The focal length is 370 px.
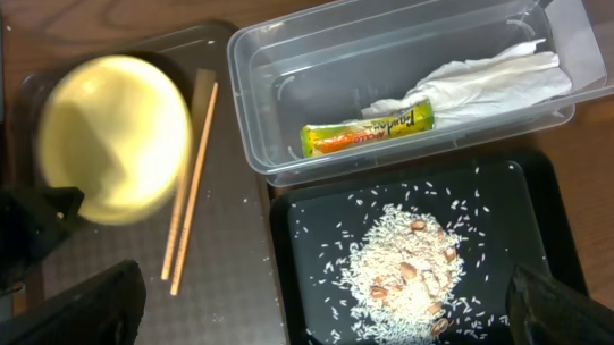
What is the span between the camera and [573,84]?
33.7 cm

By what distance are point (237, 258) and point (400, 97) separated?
0.24 meters

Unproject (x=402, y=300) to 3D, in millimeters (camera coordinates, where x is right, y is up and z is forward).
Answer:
(95, -127, 365)

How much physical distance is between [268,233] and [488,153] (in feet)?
0.80

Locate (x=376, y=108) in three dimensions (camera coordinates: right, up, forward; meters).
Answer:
(0.070, 0.065, 0.370)

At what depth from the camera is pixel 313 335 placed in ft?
1.24

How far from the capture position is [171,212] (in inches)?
16.52

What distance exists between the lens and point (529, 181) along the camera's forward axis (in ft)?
1.17

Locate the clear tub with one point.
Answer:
[324, 83]

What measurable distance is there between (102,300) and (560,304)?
9.6cm

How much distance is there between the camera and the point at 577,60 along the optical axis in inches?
12.83

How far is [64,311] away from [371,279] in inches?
13.11

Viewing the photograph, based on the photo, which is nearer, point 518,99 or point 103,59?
point 518,99

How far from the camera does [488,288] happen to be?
1.162 feet

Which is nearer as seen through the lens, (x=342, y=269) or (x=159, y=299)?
(x=342, y=269)

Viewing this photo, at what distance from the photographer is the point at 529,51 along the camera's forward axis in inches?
13.81

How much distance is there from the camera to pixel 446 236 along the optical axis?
0.37m

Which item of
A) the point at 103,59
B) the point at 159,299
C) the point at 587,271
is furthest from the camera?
the point at 103,59

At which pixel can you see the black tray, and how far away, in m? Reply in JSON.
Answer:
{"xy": [300, 230], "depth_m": 0.393}
